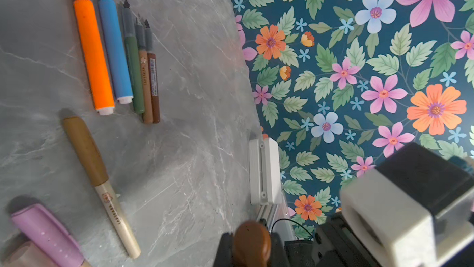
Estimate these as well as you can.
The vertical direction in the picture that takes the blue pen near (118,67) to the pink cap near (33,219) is down.
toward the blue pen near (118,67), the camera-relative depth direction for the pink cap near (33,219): farther
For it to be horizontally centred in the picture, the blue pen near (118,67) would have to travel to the right.
